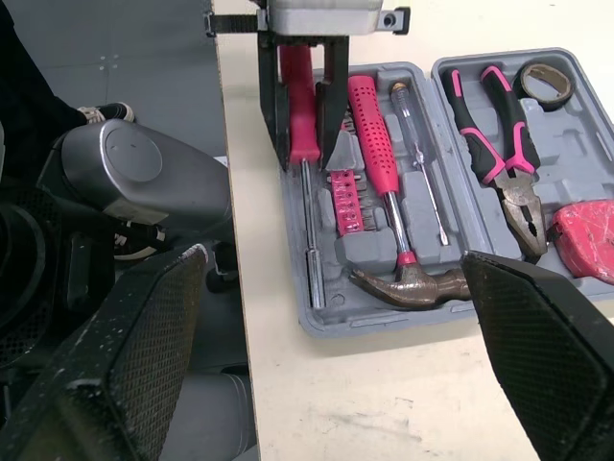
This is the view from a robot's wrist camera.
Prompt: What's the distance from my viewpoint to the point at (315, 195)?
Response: 253 mm

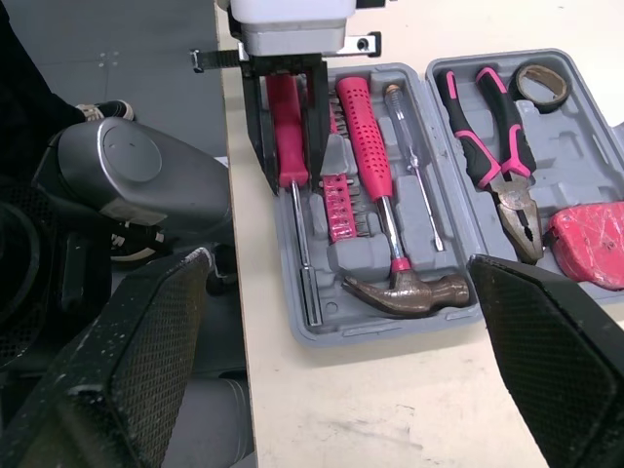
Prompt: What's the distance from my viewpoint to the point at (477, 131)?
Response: 277 mm

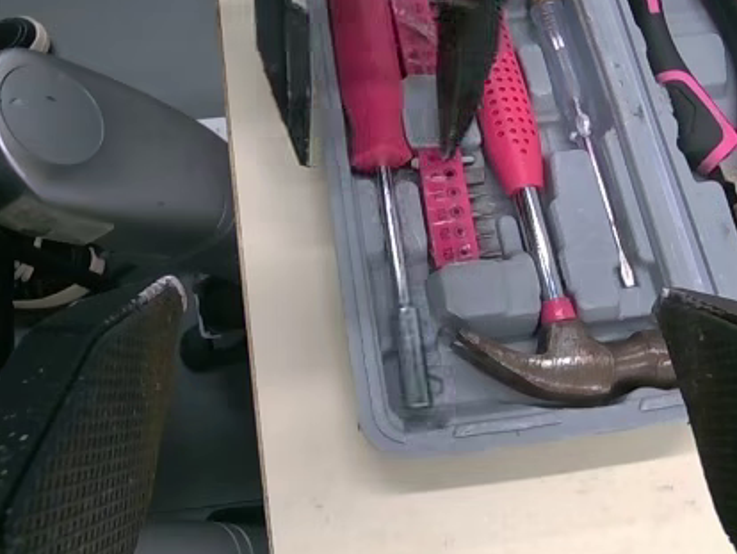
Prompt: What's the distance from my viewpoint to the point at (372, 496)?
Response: 227 mm

